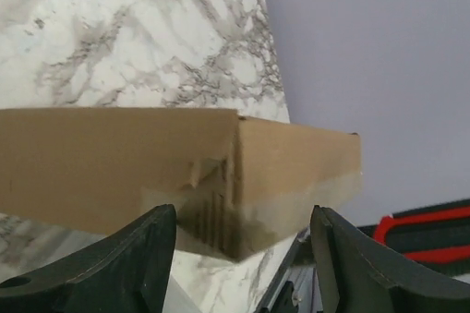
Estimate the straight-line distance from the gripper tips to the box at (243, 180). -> 0.015 m
